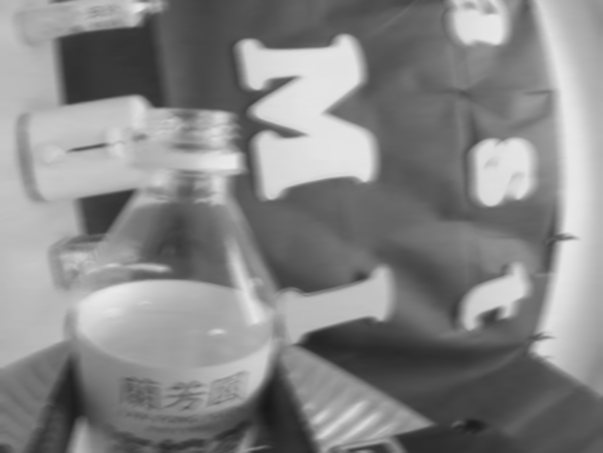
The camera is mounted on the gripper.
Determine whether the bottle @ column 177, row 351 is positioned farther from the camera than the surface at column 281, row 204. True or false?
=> false
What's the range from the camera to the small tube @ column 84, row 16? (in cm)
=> 42.7 cm
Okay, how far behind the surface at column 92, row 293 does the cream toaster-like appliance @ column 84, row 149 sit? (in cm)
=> 33.8 cm
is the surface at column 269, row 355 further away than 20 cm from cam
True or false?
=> false
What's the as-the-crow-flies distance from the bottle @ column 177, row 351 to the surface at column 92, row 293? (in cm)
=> 3.1 cm
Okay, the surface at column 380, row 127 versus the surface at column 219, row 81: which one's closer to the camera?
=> the surface at column 219, row 81
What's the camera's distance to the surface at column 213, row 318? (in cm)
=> 10.5 cm
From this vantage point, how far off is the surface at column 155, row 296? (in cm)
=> 10.3 cm
